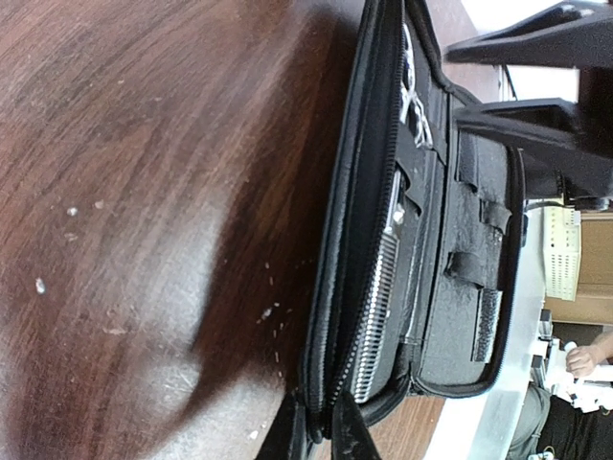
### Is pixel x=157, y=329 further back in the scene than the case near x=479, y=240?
No

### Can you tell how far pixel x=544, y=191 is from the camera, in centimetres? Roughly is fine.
I'd estimate 31 centimetres.

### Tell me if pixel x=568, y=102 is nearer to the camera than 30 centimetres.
Yes

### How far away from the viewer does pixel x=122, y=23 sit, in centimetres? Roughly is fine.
Estimated at 7 centimetres.

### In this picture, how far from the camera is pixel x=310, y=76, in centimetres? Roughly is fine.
About 13 centimetres from the camera.

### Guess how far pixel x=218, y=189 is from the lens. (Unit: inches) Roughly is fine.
Maybe 4 inches.

